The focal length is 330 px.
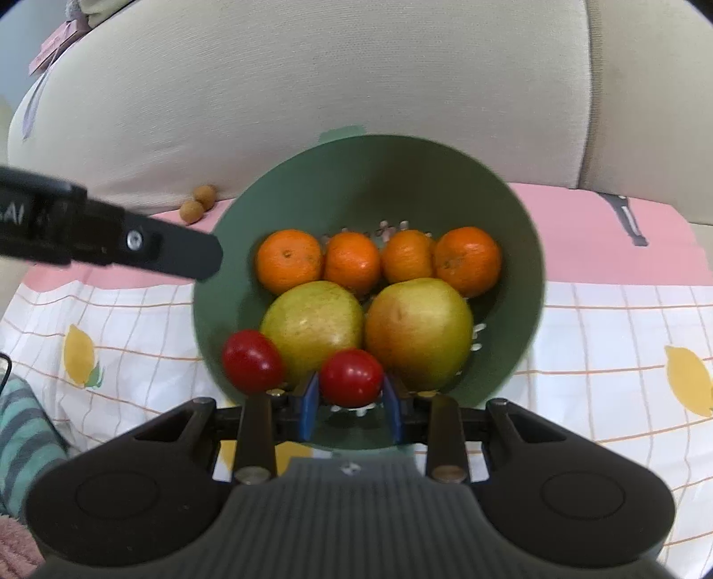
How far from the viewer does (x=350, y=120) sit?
25.3cm

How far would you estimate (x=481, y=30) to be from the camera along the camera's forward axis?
184mm

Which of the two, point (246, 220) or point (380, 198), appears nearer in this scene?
point (246, 220)

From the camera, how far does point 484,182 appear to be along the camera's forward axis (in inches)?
7.03

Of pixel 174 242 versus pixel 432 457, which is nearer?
pixel 432 457

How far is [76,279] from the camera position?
0.931 ft

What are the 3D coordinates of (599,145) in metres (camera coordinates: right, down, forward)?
(0.215, -0.143, 0.219)

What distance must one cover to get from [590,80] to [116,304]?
1.596ft

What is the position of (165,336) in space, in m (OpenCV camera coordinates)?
(-0.155, 0.026, 0.234)

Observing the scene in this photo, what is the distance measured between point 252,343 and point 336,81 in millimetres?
219

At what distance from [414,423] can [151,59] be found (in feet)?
1.285

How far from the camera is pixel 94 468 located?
0.154 ft

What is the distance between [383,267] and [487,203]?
77 mm

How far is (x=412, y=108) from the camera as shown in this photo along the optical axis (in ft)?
0.782

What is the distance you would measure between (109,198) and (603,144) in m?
0.571

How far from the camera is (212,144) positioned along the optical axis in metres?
0.283

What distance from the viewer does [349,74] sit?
0.227 m

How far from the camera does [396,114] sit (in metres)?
0.244

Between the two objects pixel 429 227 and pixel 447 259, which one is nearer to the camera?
pixel 447 259

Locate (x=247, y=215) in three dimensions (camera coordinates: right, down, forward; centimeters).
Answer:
(-7.4, -5.8, 20.5)

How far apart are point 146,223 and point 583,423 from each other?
0.749 ft

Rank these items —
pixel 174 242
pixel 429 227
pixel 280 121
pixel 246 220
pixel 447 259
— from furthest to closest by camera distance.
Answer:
pixel 280 121, pixel 429 227, pixel 246 220, pixel 447 259, pixel 174 242

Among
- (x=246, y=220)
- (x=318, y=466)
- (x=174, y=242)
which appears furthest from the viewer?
(x=246, y=220)
